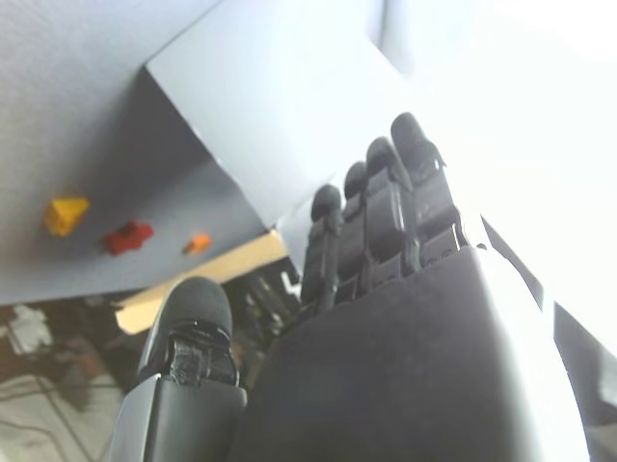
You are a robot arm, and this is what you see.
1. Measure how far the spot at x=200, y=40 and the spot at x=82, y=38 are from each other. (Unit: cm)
approx. 7.7 cm
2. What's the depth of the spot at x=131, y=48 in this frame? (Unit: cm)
approx. 22.9 cm
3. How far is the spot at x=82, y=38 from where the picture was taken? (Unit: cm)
approx. 20.2 cm
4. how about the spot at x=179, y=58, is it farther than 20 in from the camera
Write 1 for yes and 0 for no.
0
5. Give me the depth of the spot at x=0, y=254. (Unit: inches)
approx. 12.4 in
